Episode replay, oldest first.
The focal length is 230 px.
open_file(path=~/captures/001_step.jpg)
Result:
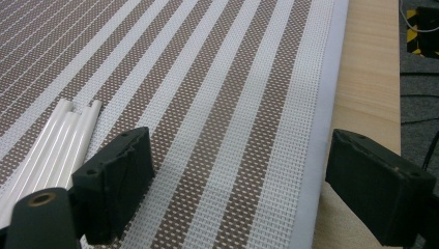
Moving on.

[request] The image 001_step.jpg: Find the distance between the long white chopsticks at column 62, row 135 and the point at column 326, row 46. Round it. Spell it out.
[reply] fifteen centimetres
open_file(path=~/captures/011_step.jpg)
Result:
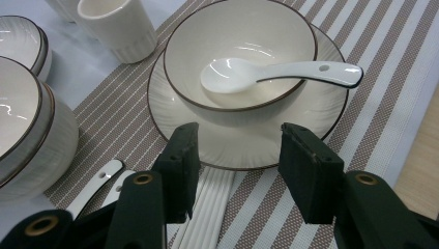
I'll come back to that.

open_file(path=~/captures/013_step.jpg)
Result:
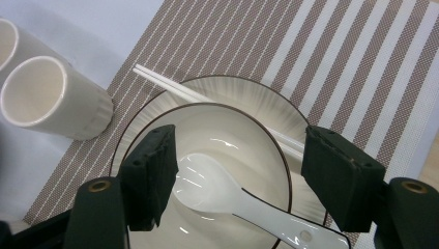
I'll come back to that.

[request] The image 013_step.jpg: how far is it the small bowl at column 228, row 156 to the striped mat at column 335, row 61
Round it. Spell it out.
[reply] fifteen centimetres
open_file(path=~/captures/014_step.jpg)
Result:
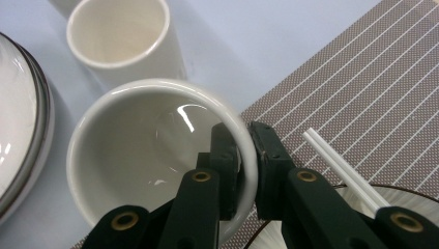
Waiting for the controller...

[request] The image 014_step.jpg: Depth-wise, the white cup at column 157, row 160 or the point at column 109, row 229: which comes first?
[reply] the point at column 109, row 229
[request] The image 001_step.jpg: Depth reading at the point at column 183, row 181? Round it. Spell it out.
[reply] ten centimetres
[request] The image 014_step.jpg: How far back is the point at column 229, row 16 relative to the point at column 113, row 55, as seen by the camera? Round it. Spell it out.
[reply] five centimetres
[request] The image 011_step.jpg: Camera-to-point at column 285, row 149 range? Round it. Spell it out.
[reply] nine centimetres
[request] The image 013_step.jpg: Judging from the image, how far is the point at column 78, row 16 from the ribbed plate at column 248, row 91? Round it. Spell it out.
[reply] twenty-five centimetres
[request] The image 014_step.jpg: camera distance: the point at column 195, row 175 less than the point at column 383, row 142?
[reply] yes
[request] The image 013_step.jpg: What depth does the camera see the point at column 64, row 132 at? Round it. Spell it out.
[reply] twenty centimetres
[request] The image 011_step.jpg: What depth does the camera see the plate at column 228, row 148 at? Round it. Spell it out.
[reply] twenty centimetres
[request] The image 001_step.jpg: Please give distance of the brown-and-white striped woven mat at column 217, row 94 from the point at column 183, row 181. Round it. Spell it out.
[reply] five centimetres
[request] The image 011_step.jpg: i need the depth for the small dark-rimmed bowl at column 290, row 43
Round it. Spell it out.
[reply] nineteen centimetres
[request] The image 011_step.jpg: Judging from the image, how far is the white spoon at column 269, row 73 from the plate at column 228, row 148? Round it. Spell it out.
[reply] seven centimetres
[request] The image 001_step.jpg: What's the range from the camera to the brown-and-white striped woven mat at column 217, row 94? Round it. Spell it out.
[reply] twelve centimetres
